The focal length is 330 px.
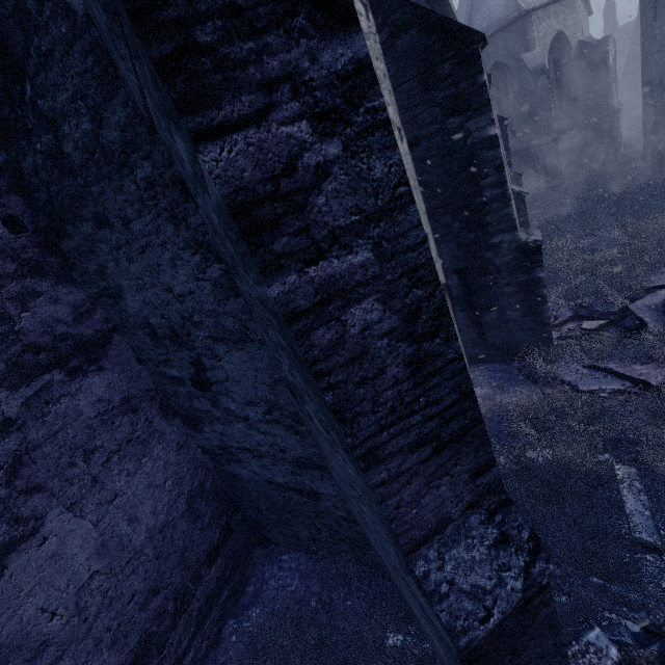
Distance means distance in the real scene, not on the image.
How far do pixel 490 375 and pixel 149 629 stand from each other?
6.02 m

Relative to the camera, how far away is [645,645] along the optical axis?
265 centimetres

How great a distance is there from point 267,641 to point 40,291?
4.13 meters

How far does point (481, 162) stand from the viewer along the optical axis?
4.94 metres

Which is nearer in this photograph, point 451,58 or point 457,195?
point 451,58

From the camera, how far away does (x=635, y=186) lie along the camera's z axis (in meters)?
11.5

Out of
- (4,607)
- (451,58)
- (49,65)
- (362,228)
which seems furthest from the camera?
(451,58)

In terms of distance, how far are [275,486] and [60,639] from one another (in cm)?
209

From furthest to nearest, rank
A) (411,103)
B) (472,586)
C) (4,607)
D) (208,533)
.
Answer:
(411,103), (208,533), (4,607), (472,586)

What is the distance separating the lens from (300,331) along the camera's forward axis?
1.16 m

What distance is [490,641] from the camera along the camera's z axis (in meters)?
1.66

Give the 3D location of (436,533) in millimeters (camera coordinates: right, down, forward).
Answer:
(500, 963, 1593)

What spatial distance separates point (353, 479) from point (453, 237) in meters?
4.89

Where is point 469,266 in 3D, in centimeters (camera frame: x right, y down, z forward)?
(238, -115, 579)

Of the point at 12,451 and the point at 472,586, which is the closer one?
the point at 472,586

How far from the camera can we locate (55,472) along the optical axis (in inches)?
116

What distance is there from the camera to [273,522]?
171 inches

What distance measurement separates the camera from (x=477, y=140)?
482 cm

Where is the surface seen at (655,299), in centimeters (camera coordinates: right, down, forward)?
(547, -56, 564)

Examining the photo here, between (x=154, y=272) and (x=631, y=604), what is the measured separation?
4.85m

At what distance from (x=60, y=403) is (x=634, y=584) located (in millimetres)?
5294

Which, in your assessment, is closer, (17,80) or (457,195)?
(17,80)

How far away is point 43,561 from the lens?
2783mm
